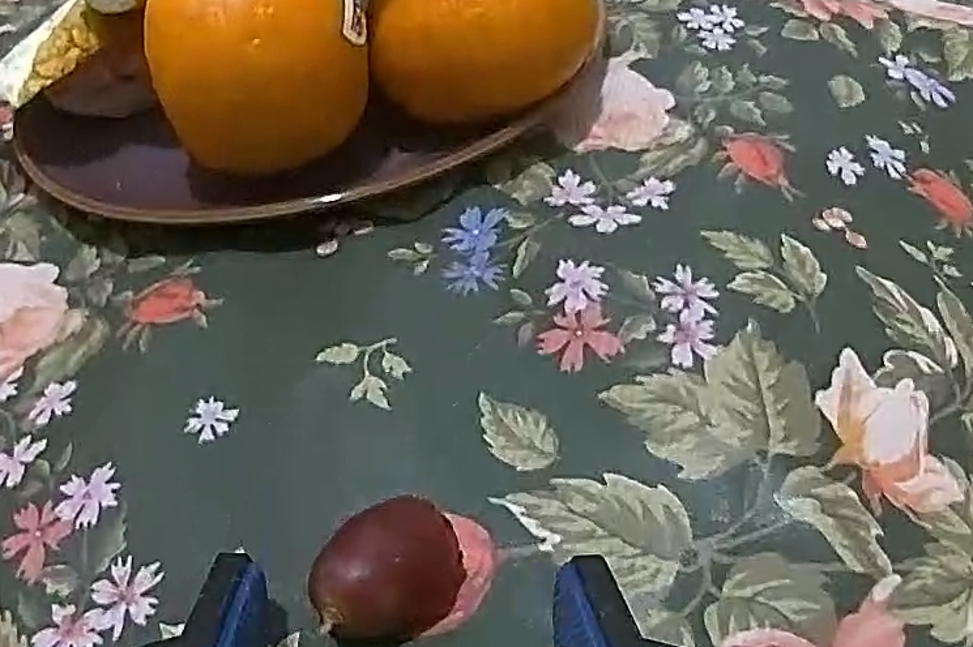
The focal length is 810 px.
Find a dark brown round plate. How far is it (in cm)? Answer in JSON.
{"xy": [118, 168], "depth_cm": 22.5}
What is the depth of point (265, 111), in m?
0.18
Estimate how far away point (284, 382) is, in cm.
16.2
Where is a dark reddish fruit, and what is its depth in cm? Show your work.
Pixel: (387, 575)
Opposite edges: (314, 610), (457, 538)
Apparent size = √((457 − 314)² + (610 − 538)²) = 160 px
True size ≈ 2.6 cm
Distance = focal length × true size ÷ apparent size = 810 × 2.6 ÷ 160 = 13.2 cm
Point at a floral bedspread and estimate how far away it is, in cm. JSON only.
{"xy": [852, 322], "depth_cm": 15.4}
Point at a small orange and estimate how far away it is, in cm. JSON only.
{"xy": [256, 51], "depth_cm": 17.1}
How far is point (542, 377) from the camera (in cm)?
15.5
